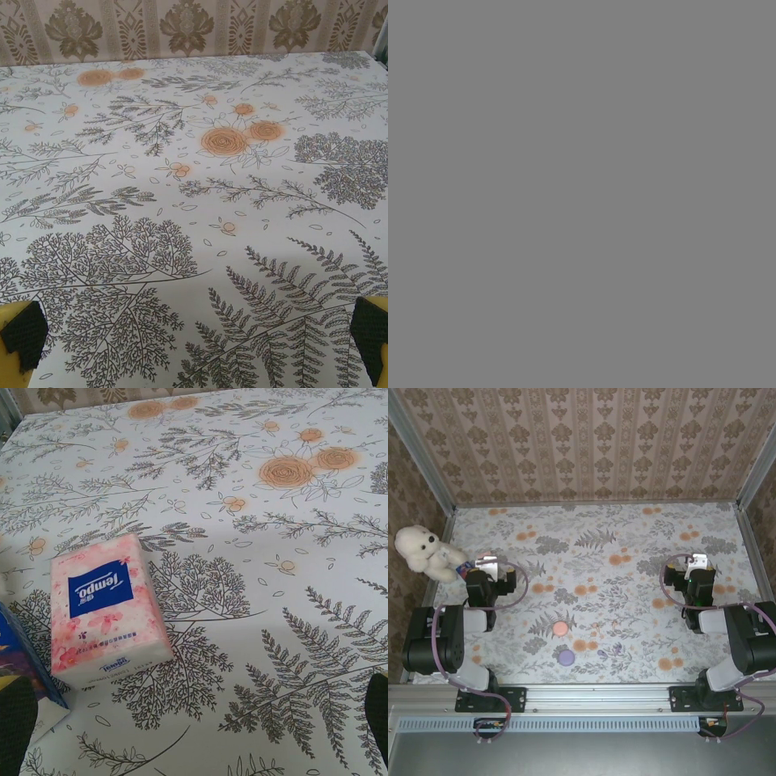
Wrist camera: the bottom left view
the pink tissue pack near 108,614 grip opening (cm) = 5.2
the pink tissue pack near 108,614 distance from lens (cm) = 16.6
